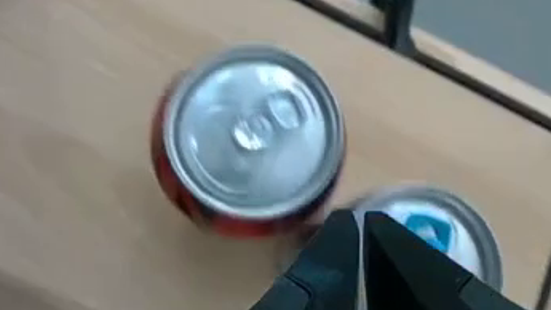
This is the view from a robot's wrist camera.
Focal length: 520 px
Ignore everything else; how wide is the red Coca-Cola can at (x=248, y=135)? 2.3in.
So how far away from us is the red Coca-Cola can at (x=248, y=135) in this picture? 6.2in.
